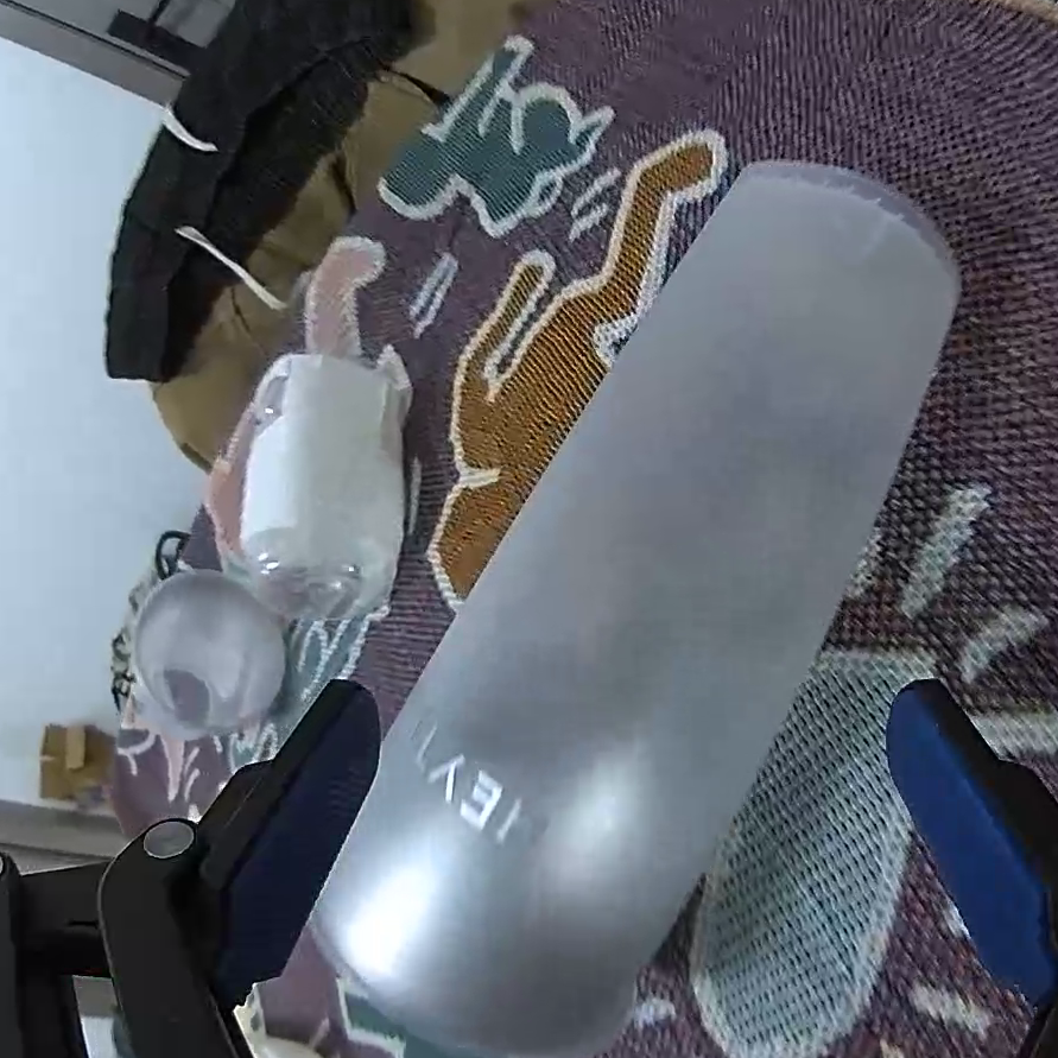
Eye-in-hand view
Can you estimate how wide the frosted cup at pixel 578,745 actually is?
2.4 inches.
Please report the distance between the lens and the frosted cup at pixel 578,745.
4.6 inches.
